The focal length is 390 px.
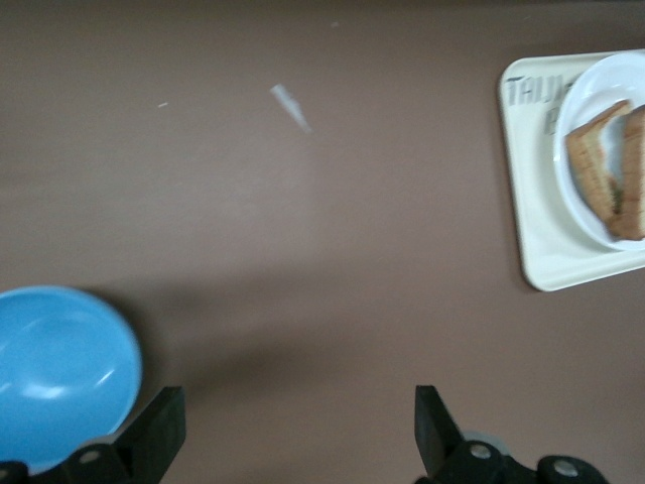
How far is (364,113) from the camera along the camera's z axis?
0.394m

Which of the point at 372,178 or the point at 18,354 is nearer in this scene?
the point at 18,354

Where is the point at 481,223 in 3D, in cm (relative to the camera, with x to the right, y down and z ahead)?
(17.2, -2.6, 43.2)

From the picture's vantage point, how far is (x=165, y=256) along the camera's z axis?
34.9 centimetres

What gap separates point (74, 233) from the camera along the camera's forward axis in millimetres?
330

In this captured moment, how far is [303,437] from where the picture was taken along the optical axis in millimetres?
387

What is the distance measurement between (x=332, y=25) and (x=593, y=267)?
411mm

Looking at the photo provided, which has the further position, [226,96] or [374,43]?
[374,43]

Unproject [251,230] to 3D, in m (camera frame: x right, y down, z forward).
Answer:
(-0.070, -0.015, 0.368)

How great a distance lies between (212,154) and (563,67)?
41.2 cm

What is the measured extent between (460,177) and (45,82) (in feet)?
1.305

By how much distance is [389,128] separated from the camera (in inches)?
15.77

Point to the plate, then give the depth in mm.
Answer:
(605,82), 459 mm

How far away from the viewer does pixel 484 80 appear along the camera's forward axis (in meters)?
0.428

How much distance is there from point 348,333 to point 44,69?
1.169 feet

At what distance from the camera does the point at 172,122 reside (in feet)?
1.143

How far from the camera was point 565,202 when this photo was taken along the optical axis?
45.3 cm

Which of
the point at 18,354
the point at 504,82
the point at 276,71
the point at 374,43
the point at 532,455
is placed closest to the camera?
the point at 18,354
